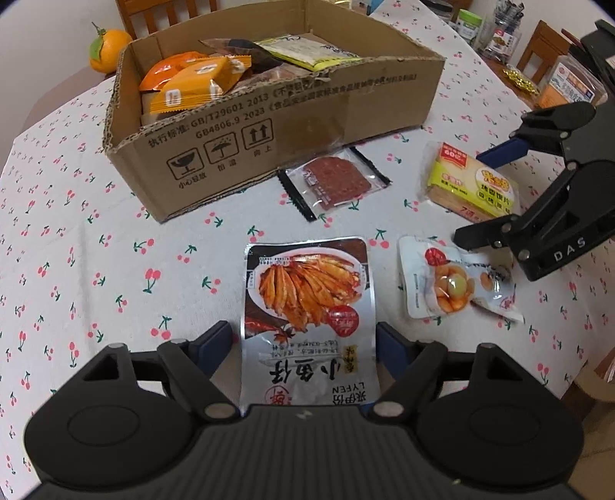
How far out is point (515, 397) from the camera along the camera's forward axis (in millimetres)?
53

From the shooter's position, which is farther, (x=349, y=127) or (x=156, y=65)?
(x=156, y=65)

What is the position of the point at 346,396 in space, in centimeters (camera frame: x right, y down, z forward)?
(2.2, 7.2, 13.6)

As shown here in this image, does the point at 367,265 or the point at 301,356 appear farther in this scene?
the point at 367,265

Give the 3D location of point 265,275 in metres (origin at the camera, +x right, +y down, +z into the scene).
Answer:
(-0.022, 0.010, 0.162)

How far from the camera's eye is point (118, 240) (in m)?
0.185

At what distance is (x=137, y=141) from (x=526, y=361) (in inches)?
11.15

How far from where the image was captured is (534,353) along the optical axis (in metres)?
0.150

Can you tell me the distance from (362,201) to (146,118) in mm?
215

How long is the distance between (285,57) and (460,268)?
10.58 inches

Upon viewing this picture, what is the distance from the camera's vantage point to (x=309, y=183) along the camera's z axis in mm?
201

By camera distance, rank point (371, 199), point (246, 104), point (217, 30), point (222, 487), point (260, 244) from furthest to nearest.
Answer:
point (217, 30) > point (371, 199) > point (260, 244) > point (246, 104) > point (222, 487)

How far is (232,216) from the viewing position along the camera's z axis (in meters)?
0.194

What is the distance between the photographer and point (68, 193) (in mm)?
206

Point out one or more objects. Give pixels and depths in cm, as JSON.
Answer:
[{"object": "dried-fish pouch", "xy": [306, 308], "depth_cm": 15.3}, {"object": "cardboard box", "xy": [269, 127], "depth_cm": 16.6}, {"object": "worktop", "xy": [96, 250], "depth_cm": 18.1}]

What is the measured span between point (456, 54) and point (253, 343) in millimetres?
518

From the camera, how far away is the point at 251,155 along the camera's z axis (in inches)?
7.08

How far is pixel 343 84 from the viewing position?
15.9 cm
